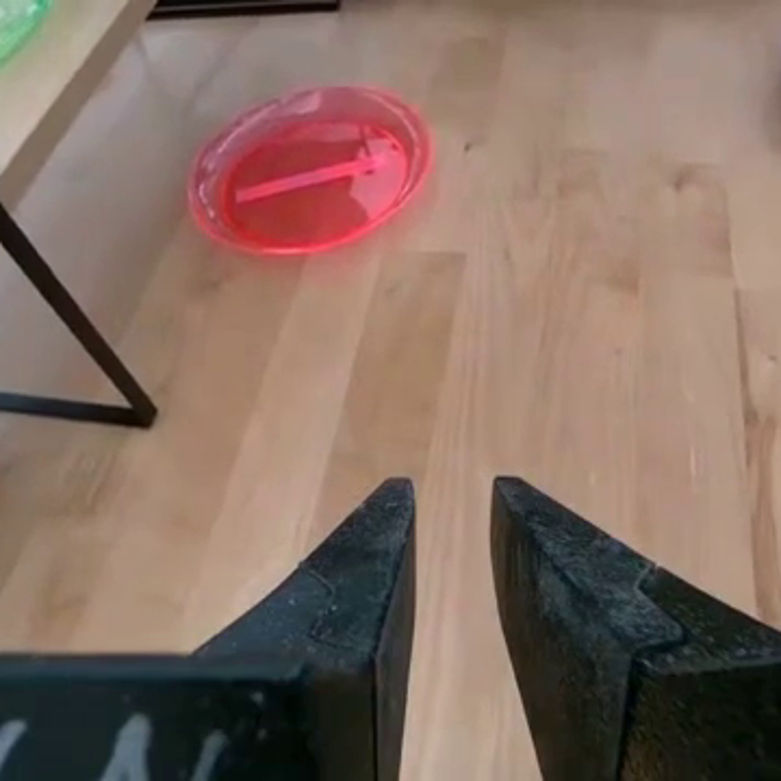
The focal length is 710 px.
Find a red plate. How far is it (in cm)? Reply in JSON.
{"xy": [313, 168], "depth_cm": 45.9}
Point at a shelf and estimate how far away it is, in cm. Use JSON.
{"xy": [16, 131], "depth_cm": 26.8}
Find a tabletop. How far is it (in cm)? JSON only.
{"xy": [602, 372], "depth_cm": 34.0}
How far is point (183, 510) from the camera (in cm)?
33.5
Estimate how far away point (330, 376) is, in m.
0.365
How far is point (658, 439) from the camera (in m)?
0.315
